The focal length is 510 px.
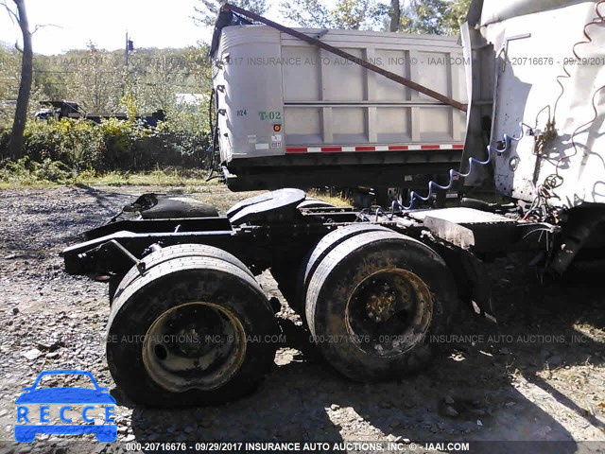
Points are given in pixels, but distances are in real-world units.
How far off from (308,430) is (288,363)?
897 mm

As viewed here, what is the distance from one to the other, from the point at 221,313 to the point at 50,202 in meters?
10.1

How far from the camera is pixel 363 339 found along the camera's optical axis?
3.59 m

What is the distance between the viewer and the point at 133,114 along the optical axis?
2316 cm

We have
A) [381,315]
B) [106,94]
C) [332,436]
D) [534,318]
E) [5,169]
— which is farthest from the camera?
[106,94]

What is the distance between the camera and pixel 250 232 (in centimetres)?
402

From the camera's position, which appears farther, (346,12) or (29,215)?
(346,12)

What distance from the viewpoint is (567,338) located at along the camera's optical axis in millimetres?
4363

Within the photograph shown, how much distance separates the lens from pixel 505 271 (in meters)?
5.79

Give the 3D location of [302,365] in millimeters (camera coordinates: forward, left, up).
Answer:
(3855, 4, -1037)

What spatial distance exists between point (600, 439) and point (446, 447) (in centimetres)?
93

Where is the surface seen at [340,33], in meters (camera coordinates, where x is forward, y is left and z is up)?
(8.27, -0.62, 3.11)

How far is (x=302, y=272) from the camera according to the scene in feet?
12.5

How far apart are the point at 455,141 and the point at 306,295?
6504 millimetres

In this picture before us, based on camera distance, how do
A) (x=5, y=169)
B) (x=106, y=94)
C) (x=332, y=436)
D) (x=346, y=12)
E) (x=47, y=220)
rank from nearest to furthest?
(x=332, y=436)
(x=47, y=220)
(x=5, y=169)
(x=346, y=12)
(x=106, y=94)

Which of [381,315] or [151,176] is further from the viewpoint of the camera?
[151,176]

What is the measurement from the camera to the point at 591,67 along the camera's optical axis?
13.3ft

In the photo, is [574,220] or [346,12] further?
[346,12]

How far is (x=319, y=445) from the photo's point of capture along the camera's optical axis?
288 centimetres

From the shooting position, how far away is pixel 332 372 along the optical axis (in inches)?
146

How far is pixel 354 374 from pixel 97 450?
5.35 ft

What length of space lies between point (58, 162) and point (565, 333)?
18.5 metres

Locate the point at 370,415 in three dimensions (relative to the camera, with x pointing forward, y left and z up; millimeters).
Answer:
(3195, -420, -1171)
